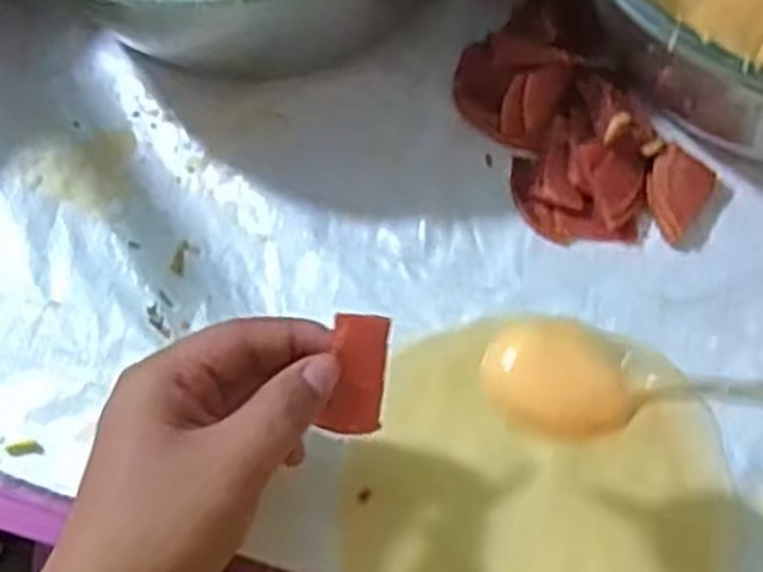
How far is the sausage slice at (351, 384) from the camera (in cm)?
37.3
